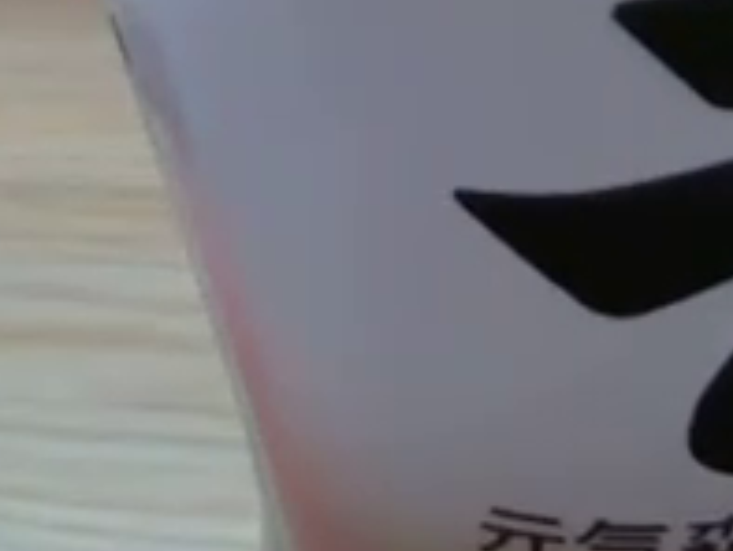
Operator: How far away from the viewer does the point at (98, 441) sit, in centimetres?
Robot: About 22.5cm
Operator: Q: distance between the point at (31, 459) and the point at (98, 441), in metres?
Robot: About 0.012m
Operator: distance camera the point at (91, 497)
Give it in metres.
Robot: About 0.216m
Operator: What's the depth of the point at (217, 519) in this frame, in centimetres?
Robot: About 21.2cm
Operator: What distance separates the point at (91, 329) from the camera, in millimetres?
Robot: About 245mm
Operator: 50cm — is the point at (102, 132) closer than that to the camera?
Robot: Yes
